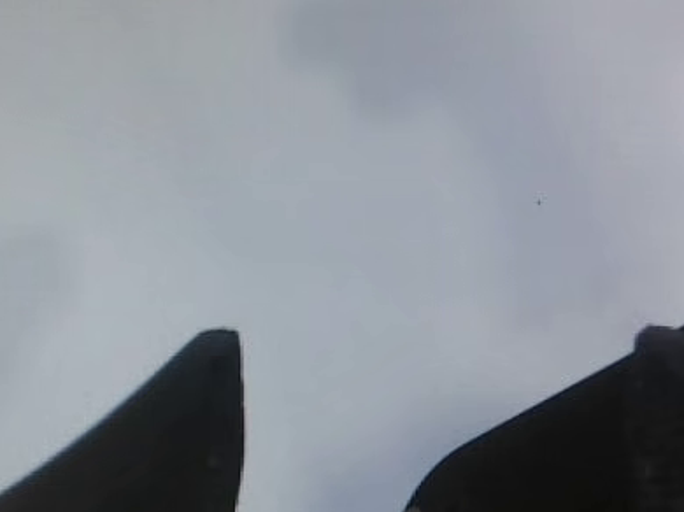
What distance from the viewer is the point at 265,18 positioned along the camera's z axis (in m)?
0.329

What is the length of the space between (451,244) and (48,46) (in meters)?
0.166

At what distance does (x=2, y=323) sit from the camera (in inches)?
12.49

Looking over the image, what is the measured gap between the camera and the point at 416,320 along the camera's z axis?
13.06 inches

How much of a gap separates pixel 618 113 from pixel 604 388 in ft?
0.372

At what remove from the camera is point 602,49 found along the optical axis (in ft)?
1.121

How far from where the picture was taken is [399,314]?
13.04 inches

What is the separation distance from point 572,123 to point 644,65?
4.1cm

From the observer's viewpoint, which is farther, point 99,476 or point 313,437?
point 313,437

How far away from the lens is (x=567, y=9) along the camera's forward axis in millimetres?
341

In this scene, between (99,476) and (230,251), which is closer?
(99,476)

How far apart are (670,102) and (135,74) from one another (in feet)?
0.700

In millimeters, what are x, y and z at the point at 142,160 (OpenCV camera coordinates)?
(-73, -35, 323)

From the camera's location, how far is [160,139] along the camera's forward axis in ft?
1.062

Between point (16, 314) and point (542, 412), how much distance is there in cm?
19.7

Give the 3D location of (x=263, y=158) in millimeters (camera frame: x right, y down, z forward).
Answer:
(-29, -37, 327)

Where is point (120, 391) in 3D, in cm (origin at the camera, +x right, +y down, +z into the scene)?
(-7.7, 4.7, 32.1)

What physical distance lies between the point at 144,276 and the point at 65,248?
2.9cm

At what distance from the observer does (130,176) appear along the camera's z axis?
1.058 feet

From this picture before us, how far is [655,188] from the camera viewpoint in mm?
343

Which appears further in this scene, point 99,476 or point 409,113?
point 409,113
